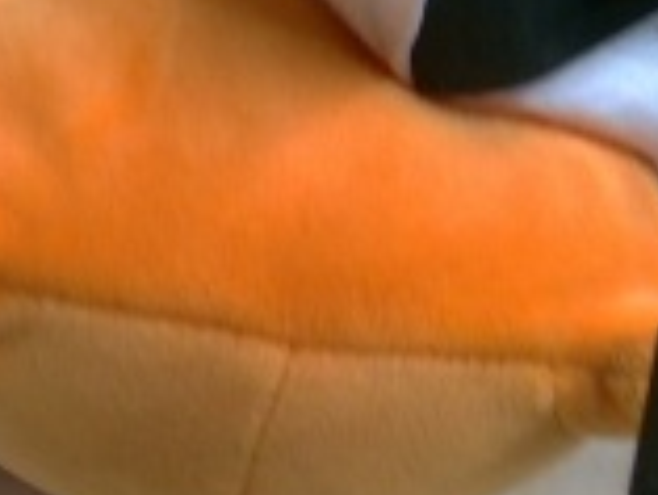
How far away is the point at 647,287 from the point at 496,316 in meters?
0.02

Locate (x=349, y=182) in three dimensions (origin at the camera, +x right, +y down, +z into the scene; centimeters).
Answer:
(0.2, -0.7, 10.7)

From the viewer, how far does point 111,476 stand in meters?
0.12

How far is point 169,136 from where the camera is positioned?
10.7cm

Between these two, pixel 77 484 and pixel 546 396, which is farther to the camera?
pixel 77 484

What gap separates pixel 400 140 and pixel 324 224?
0.50 inches

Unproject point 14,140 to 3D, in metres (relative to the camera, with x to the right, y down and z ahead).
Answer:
(-0.038, -0.013, 0.108)

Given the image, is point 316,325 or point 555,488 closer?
point 316,325

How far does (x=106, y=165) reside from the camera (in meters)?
0.11

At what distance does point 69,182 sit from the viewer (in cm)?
10.7

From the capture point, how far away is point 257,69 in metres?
0.11

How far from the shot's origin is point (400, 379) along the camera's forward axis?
0.360 feet

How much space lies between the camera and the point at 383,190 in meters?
0.11

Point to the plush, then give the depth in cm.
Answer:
(253, 312), 10.7 cm

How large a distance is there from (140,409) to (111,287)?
1.6 cm

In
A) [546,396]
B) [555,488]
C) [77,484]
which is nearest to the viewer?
[546,396]

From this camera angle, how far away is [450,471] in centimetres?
11.6

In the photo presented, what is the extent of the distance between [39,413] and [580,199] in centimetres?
7.1
